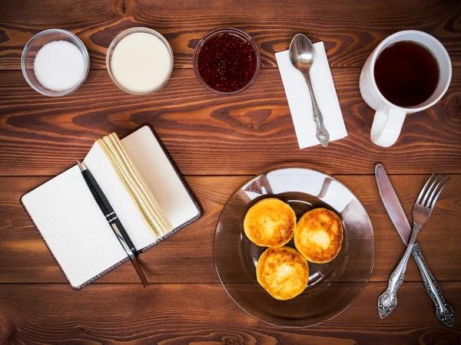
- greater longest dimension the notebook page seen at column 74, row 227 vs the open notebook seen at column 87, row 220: open notebook
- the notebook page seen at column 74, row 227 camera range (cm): 65
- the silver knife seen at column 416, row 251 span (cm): 22
